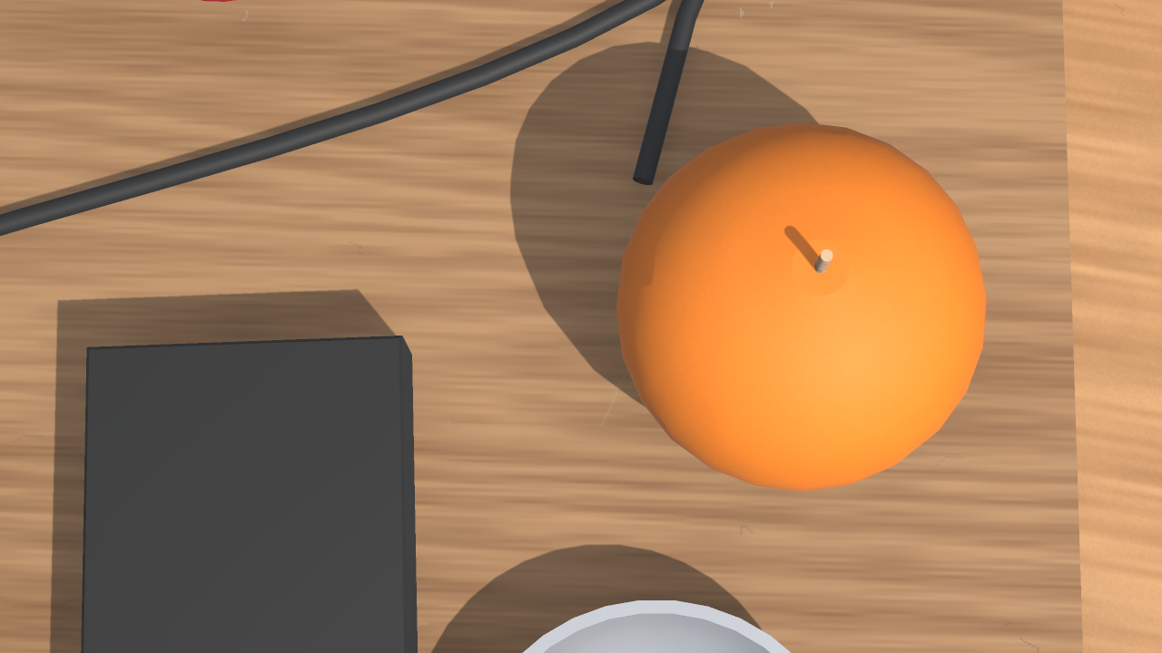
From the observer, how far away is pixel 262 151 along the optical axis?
1.479 feet

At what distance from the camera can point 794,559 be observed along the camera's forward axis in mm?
435

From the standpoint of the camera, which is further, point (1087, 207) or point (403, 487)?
point (1087, 207)

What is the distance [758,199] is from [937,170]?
0.306 feet

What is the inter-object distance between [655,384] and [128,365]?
0.124 meters

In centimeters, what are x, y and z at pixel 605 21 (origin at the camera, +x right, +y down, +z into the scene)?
(0.6, -7.7, 45.7)

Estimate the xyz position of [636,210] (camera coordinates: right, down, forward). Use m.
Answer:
(0.014, -0.029, 0.452)

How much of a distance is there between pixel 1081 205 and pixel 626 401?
124 mm

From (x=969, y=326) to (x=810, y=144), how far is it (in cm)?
5.1

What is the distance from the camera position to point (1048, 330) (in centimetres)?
44.6

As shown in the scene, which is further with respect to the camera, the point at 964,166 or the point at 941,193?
the point at 964,166

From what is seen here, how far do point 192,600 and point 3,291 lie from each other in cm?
9.9

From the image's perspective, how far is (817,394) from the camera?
373 mm

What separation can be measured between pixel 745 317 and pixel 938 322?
0.041 metres

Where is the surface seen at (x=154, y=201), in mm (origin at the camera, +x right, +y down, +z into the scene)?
(-107, -31, 453)

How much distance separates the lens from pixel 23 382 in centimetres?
44.4

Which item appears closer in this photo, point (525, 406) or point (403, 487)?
point (403, 487)

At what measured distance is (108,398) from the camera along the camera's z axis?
0.417 m

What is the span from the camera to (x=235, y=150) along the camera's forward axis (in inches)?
17.74

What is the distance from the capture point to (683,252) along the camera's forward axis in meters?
0.381

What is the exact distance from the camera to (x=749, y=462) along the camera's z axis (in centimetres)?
38.9
